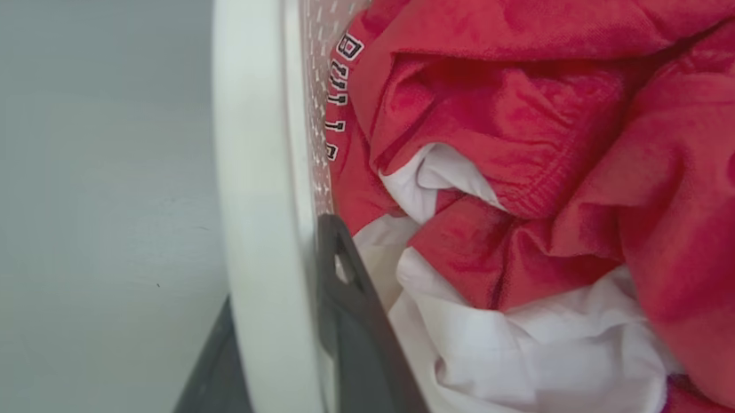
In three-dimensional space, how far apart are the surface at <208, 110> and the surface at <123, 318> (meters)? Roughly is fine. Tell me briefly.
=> Looks like 0.13 m.
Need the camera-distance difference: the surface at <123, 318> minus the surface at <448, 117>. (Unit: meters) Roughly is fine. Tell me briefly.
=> Roughly 0.06 m farther from the camera.
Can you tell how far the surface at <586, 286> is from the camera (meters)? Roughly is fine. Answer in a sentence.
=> Its depth is about 0.18 m.
